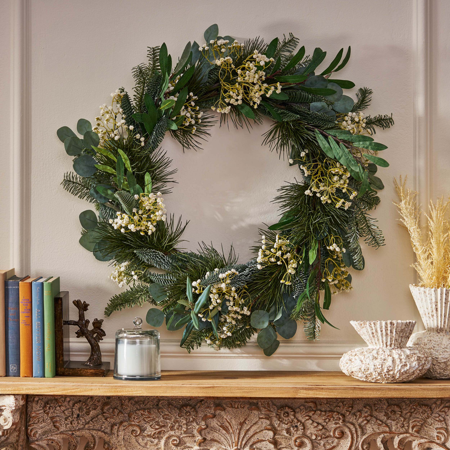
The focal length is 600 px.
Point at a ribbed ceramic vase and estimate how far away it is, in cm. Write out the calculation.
Position in the image: (385, 353)
Endpoints: (344, 353), (430, 358)
Apparent size = √((430 - 344)² + (358 - 353)²) = 86 px
Physical size ≈ 16.7 cm
Depth = focal length · physical size / apparent size = 600 · 16.7 / 86 = 116.5 cm
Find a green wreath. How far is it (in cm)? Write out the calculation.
Position in the image: (302, 206)
Endpoints: (109, 314), (349, 49)
Apparent size = √((349 - 109)² + (314 - 49)²) = 358 px
Physical size ≈ 76.2 cm
Depth = focal length · physical size / apparent size = 600 · 76.2 / 358 = 127.7 cm
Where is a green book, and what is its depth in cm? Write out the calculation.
Position in the image: (50, 324)
Endpoints: (49, 377), (51, 278)
Apparent size = √((51 - 49)² + (377 - 278)²) = 99 px
Physical size ≈ 19.9 cm
Depth = focal length · physical size / apparent size = 600 · 19.9 / 99 = 120.6 cm
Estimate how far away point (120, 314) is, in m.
1.330
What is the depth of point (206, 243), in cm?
134.2
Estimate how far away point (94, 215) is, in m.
1.309
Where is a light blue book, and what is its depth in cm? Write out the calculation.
Position in the image: (38, 326)
Endpoints: (38, 278), (38, 377)
Apparent size = 377 - 278 = 99 px
Physical size ≈ 19.8 cm
Depth = focal length · physical size / apparent size = 600 · 19.8 / 99 = 120.0 cm
